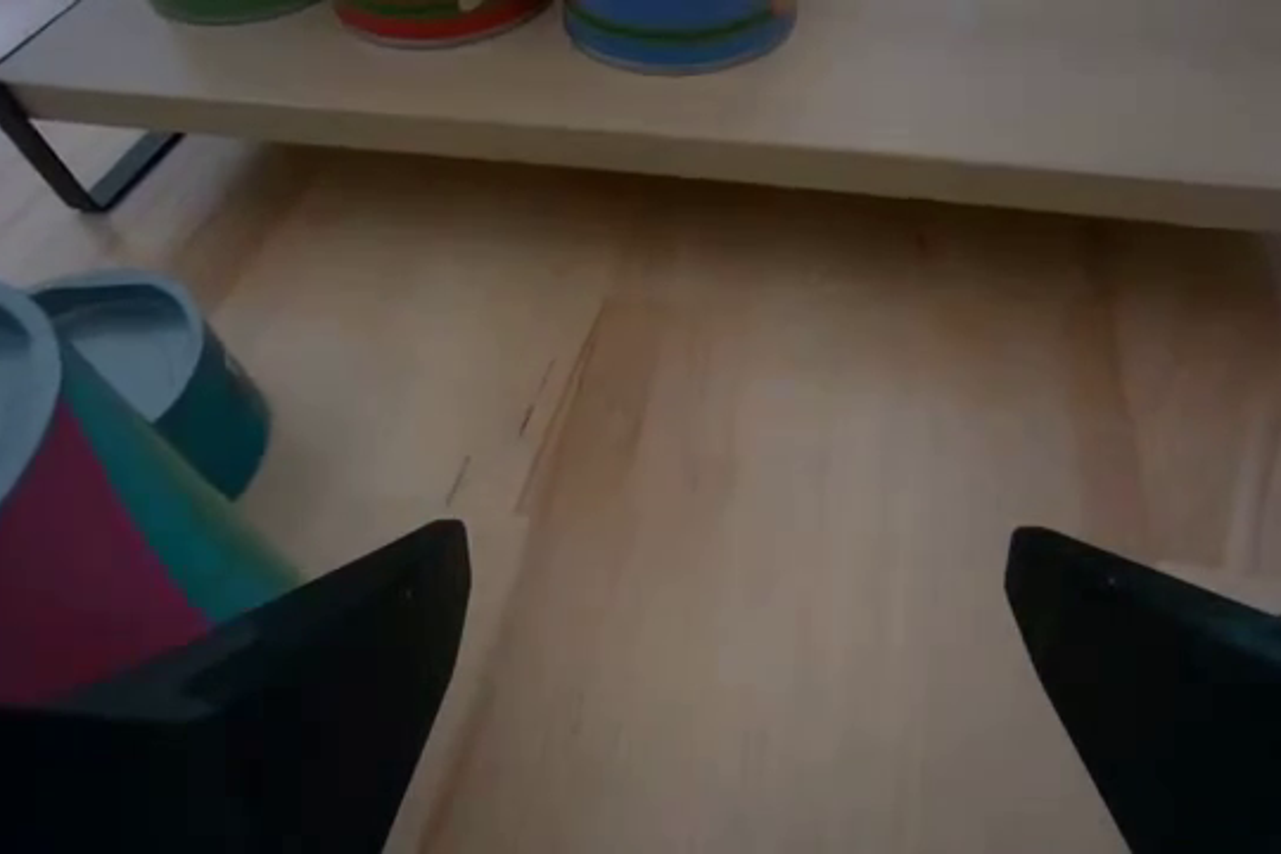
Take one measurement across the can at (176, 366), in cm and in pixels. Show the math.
Physical span ≈ 5.7 cm
Edge pixels: (85, 275), (261, 451)
Span in pixels = √((261 − 85)² + (451 − 275)²) = 249 px
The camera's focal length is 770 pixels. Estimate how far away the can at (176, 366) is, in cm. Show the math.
Distance from the camera = focal length × physical span ÷ span in pixels = 770 × 5.7 ÷ 249 = 17.6 cm
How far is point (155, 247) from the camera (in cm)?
23.6
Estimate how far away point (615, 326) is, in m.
0.21
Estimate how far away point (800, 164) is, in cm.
18.8
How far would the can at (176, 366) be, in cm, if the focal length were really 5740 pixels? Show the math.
Distance from the camera = focal length × physical span ÷ span in pixels = 5740 × 5.7 ÷ 249 = 131.4 cm
